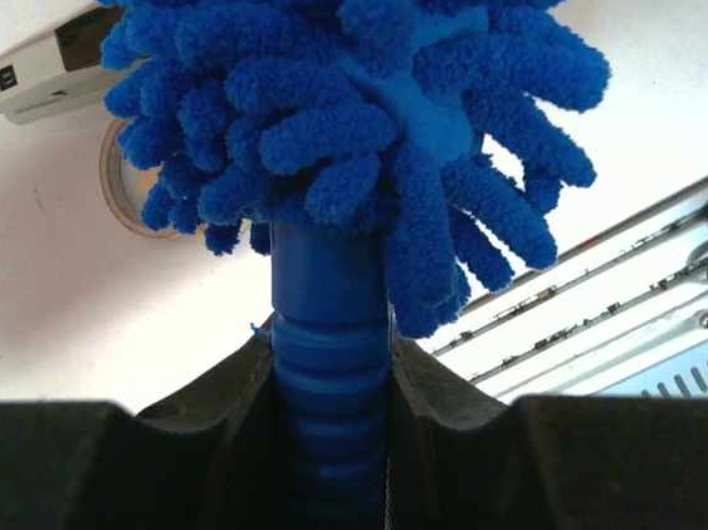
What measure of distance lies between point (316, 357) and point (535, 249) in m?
0.047

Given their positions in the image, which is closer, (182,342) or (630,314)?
(630,314)

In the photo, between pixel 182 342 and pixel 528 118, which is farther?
pixel 182 342

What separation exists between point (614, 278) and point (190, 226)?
0.983 ft

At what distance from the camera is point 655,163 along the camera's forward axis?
0.310 metres

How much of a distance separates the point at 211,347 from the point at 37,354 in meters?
0.142

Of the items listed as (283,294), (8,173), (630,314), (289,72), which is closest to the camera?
(289,72)

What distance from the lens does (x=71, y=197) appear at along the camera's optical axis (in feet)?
1.142

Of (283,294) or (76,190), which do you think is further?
(76,190)

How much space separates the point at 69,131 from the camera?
341 mm

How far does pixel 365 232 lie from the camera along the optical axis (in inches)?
3.59

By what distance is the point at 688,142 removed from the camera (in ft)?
1.007

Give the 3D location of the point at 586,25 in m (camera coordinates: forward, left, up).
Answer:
(0.301, -0.142, 0.146)

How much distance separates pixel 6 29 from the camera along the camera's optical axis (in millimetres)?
333

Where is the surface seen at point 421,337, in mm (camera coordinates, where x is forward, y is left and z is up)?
(93, -13, -13)

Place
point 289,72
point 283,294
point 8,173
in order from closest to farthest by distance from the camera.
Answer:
point 289,72
point 283,294
point 8,173

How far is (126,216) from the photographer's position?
1.092ft

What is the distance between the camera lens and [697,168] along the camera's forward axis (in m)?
0.309

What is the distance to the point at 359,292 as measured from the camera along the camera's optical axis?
9.9 cm

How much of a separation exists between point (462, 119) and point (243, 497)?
7.4cm

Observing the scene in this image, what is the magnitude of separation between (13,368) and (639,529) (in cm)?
45.2

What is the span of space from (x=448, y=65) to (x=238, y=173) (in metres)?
0.041

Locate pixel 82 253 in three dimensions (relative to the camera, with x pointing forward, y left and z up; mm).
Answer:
(354, 199, 9)
